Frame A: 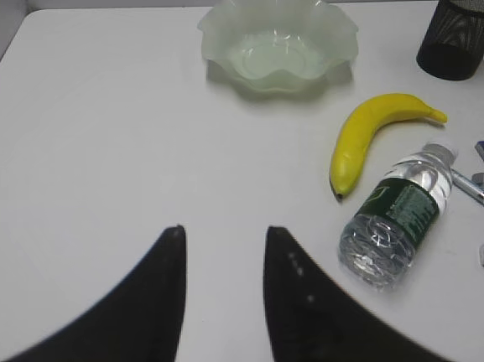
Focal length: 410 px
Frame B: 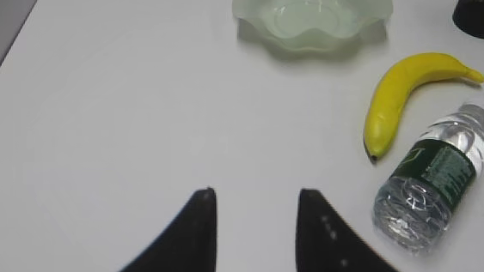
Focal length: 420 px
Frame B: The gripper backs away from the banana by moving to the left.
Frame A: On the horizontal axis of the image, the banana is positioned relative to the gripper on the right.
